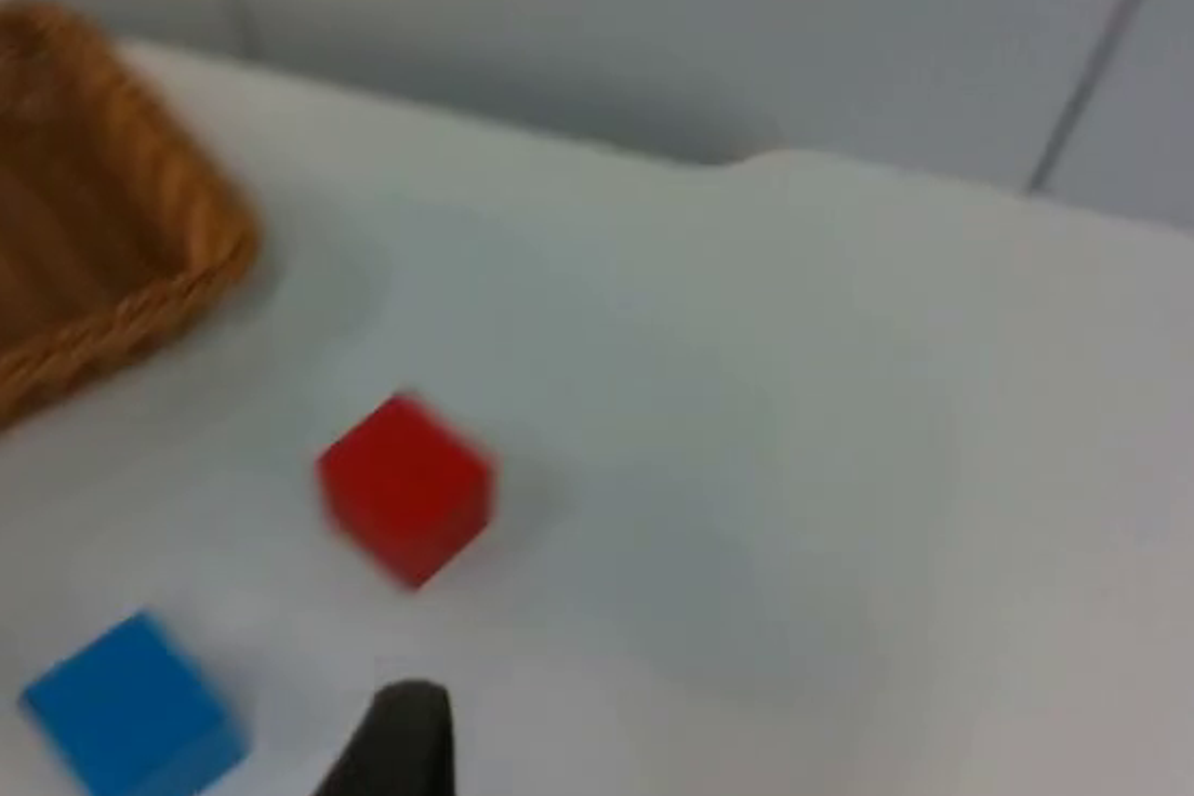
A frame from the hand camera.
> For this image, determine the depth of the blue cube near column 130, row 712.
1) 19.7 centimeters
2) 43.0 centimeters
2
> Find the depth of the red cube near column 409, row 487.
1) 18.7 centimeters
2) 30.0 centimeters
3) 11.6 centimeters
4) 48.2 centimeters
4
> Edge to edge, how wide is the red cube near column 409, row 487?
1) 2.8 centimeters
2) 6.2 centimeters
2
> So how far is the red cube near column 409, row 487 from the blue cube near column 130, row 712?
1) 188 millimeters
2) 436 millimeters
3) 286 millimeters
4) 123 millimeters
4
